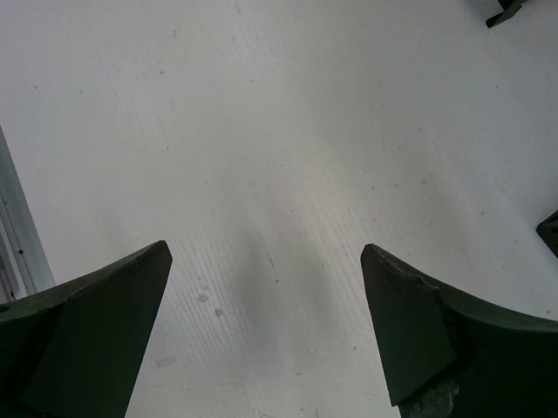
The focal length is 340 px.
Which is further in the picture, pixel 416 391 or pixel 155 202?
pixel 155 202

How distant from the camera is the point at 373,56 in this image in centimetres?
26.2

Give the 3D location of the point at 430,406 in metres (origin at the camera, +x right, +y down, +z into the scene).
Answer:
(0.038, 0.048, 0.085)

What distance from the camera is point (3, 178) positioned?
273mm

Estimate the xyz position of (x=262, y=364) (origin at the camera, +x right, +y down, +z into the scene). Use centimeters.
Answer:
(-1.2, 10.7, 24.3)

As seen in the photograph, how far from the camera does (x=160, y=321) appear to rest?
0.248 meters

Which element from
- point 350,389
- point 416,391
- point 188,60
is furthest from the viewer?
point 188,60

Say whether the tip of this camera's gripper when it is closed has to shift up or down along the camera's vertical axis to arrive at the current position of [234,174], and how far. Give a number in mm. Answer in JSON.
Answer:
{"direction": "up", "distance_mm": 46}

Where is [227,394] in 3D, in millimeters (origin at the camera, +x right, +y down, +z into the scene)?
(-37, 128, 241)

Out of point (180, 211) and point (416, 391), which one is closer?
point (416, 391)

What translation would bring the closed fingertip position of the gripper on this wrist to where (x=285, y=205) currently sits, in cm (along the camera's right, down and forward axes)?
(1.1, -2.3, 10.4)

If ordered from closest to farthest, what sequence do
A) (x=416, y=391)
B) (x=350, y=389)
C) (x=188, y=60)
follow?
(x=416, y=391) < (x=350, y=389) < (x=188, y=60)

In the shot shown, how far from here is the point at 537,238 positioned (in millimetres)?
245

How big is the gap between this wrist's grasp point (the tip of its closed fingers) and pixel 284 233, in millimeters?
102

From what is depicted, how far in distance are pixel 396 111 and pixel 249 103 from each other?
0.366 ft

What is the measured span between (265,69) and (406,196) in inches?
5.71

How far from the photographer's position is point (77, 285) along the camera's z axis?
95mm

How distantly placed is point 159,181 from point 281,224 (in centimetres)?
9.7

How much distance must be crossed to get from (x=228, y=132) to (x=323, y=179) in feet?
0.262

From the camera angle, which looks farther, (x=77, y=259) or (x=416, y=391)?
(x=77, y=259)

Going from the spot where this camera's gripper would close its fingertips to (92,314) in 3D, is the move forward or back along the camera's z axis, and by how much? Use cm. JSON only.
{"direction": "back", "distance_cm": 5.9}

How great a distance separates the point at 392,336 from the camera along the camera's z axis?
112 mm

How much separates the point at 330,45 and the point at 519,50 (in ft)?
0.473

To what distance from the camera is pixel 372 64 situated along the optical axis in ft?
0.859

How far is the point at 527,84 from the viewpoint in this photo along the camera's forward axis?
0.840 feet

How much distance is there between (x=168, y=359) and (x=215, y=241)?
0.299 feet

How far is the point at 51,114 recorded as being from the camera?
267 millimetres
